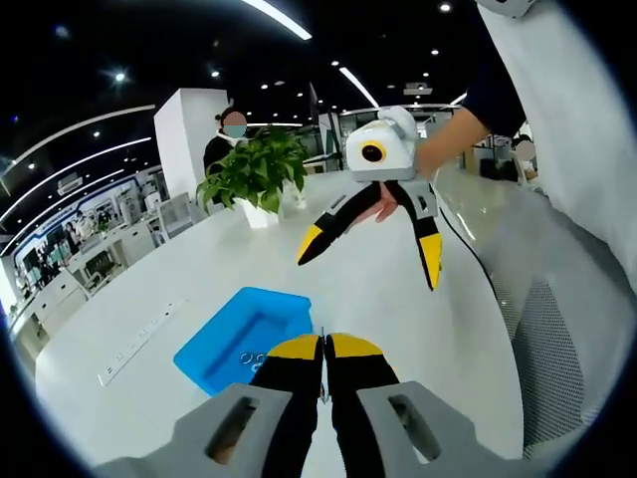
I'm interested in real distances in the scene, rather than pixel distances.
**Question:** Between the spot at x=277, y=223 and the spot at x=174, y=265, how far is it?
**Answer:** The distance is about 38.6 cm.

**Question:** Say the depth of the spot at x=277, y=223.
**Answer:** Somewhere near 72.3 cm.

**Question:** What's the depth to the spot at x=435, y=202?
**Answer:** It's about 18.8 cm away.

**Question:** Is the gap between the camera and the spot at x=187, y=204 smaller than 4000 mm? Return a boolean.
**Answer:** true

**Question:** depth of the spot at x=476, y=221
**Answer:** Roughly 228.8 cm.

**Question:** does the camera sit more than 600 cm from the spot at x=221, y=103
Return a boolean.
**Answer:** false

